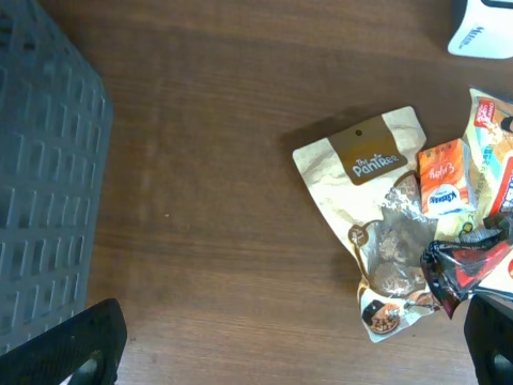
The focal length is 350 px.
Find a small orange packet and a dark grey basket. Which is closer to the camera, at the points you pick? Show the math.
Small orange packet: pixel (448, 194), depth ≈ 35.1 cm
Dark grey basket: pixel (32, 102), depth ≈ 25.1 cm
Depths: 25.1 < 35.1
Closer to the camera: dark grey basket
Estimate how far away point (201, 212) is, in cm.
39.4
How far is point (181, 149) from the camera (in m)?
0.400
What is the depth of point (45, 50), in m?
0.260
